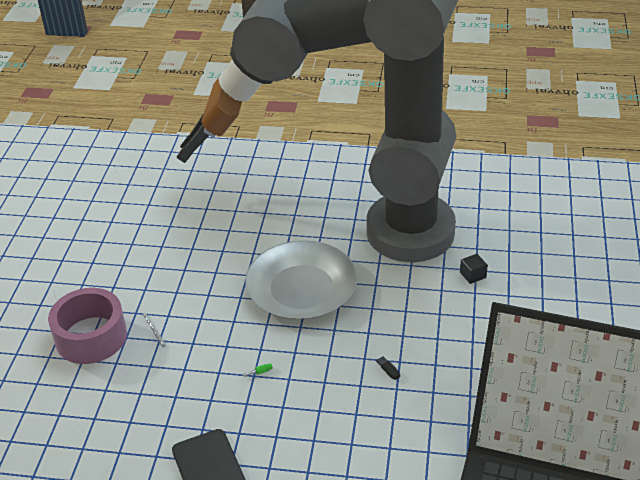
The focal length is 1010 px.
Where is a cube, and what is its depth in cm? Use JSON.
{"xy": [473, 268], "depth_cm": 144.8}
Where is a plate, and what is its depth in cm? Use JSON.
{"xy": [301, 279], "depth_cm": 147.8}
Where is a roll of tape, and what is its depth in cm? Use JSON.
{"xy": [83, 310], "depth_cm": 142.6}
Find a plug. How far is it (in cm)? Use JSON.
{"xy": [388, 368], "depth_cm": 133.9}
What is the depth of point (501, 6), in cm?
327.1
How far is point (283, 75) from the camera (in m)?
1.42
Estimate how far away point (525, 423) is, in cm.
120.2
